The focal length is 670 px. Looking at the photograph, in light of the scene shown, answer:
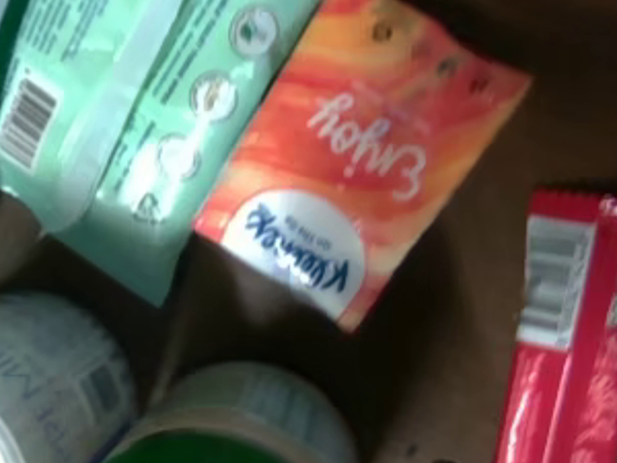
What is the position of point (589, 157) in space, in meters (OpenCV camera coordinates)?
(0.072, -0.019, 0.192)

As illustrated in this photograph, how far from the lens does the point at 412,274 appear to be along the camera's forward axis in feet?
0.65

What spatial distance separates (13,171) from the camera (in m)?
0.20

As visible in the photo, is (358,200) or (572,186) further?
(572,186)

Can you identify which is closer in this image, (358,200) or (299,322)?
(358,200)

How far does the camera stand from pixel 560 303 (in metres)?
0.18

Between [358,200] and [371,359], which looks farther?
[371,359]

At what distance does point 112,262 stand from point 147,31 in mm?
68

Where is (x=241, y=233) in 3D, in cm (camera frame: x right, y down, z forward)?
(-1.7, 0.1, 17.0)

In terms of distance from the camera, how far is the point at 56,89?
18.2cm

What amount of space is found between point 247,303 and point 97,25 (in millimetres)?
90

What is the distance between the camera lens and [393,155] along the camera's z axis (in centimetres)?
16.4

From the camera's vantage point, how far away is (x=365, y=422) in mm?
203

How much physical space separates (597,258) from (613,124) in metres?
0.04

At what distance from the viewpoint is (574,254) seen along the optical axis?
7.28 inches

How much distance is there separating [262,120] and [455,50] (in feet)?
0.15

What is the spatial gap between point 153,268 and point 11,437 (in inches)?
2.80

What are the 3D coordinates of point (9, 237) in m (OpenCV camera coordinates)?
(-0.098, 0.002, 0.207)

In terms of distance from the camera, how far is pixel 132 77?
0.18 m

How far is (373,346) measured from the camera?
0.20 m

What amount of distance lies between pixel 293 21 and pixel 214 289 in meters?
0.08
